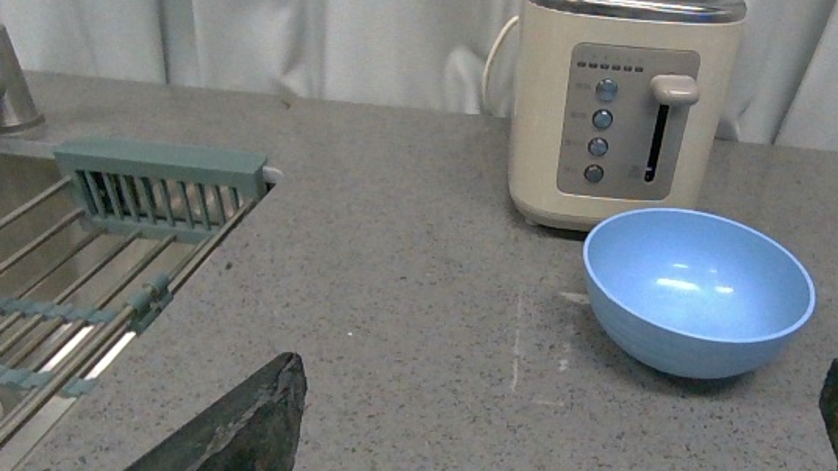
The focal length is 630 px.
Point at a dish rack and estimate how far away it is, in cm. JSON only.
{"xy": [91, 276], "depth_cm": 55.4}
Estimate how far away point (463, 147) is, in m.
0.648
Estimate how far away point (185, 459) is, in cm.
7.3
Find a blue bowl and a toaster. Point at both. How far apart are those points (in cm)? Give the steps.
Blue bowl: pixel (704, 298), depth ≈ 42.7 cm
Toaster: pixel (630, 33), depth ≈ 40.2 cm
Offset across the image ≈ 18.1 cm
Depth offset = 42.7 - 40.2 = 2.5 cm
Distance = √(offset across the image² + depth offset²) = √(18.1² + 2.5²) = 18.3 cm
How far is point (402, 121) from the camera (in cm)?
70.4
